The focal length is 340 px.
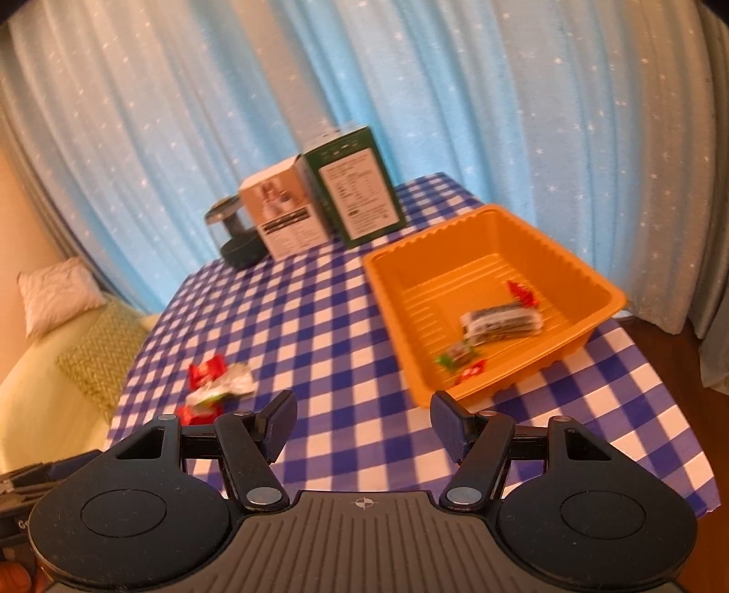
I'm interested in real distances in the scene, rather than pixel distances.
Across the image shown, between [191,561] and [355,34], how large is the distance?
0.89 meters

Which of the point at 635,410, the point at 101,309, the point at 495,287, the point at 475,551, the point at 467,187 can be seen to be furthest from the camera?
the point at 101,309

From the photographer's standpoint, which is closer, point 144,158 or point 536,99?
point 536,99

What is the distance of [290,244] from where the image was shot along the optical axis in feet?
2.31

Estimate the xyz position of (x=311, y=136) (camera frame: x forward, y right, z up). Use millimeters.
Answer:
(740, -124, 433)

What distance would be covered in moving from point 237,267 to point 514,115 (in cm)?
78.0

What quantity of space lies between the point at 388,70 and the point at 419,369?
0.71 metres

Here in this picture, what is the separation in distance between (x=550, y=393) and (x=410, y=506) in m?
0.28

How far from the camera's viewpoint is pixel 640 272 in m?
0.92

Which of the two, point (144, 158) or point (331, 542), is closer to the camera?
point (331, 542)

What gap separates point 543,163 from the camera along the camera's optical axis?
73.5 cm

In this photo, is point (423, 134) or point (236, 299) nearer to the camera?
point (236, 299)

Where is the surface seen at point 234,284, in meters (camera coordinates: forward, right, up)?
(0.723, -0.287, 0.071)

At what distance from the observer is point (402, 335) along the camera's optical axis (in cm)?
32.0

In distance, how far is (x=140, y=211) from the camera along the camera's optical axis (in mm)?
1063

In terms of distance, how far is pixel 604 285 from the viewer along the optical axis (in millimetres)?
257

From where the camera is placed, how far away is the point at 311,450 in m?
0.33

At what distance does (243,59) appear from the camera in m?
0.71

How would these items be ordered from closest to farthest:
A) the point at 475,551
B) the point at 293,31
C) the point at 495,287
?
the point at 475,551 → the point at 495,287 → the point at 293,31

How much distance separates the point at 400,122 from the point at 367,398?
0.67m

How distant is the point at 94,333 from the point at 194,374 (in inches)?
40.95

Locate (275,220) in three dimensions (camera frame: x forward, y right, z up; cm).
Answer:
(67.1, -18.0, 19.7)

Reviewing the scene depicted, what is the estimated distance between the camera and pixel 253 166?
2.932 feet
